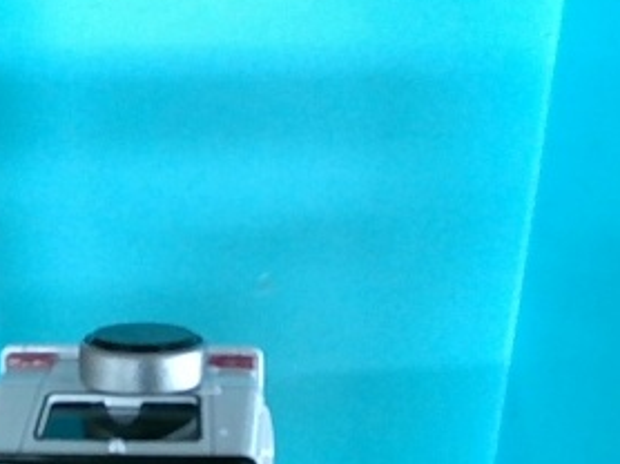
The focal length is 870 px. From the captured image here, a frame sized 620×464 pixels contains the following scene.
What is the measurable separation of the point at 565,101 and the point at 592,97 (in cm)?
1.7

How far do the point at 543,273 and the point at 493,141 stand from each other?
5.6 cm

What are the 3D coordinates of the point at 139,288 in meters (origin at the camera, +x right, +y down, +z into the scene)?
(-0.069, 0.023, 0.344)

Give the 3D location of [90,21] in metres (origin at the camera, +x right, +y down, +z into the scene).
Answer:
(-0.081, -0.078, 0.309)

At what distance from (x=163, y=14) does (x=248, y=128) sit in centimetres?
5.4

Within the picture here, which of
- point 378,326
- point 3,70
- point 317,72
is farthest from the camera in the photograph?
point 378,326

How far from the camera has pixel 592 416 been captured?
329mm

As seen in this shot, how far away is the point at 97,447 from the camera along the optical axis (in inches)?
4.97

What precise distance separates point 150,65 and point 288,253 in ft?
0.306

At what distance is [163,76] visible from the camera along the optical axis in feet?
1.051

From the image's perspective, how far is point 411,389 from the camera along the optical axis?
38.3cm

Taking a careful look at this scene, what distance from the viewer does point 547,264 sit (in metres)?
0.356

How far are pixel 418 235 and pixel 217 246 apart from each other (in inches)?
3.22

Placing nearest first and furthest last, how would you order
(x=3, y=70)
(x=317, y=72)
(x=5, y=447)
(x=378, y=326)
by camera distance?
(x=5, y=447) → (x=3, y=70) → (x=317, y=72) → (x=378, y=326)

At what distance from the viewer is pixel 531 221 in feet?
1.203

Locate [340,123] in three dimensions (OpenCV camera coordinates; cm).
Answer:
(1.1, -4.2, 34.0)

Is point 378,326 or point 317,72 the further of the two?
point 378,326

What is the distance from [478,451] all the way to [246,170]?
0.552 feet

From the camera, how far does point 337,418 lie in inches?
14.96

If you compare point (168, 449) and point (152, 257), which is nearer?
point (168, 449)

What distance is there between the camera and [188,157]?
332mm

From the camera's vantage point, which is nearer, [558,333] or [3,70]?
[3,70]

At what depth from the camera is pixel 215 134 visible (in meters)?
0.331
